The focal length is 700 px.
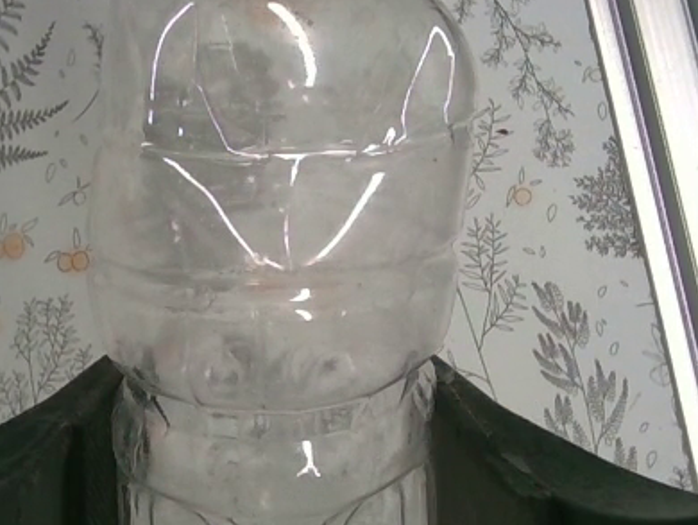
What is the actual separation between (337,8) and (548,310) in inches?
9.78

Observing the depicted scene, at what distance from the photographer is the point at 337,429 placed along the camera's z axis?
0.096m

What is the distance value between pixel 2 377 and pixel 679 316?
0.313 metres

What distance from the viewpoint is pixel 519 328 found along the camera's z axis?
0.317 metres

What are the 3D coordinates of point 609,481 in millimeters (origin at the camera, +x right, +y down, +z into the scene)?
(29, 24, 81)

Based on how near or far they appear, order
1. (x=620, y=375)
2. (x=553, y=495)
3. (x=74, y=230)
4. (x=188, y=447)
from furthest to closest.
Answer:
(x=74, y=230) → (x=620, y=375) → (x=188, y=447) → (x=553, y=495)

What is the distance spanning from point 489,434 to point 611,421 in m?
0.238

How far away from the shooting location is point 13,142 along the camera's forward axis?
0.341m

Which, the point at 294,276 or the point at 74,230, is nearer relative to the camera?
the point at 294,276

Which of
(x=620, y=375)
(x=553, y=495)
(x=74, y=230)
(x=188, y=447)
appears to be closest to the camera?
(x=553, y=495)

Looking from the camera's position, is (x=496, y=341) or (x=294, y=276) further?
(x=496, y=341)

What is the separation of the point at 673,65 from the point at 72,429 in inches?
12.41

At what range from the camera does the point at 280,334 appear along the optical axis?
3.51 inches

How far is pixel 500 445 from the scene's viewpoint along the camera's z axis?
0.092 m

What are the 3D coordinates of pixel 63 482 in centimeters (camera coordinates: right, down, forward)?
(-3.7, 2.9, 8.7)

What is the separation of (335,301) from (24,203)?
29.6 cm

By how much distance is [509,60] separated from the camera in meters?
0.331

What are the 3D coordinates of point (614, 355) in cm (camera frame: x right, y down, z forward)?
(11.3, 4.0, 31.4)

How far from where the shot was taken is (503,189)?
0.325m

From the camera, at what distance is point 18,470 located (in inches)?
3.12

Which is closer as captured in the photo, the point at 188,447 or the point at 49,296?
the point at 188,447

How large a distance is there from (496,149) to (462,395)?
0.231 m

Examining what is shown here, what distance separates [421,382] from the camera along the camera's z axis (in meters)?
0.123
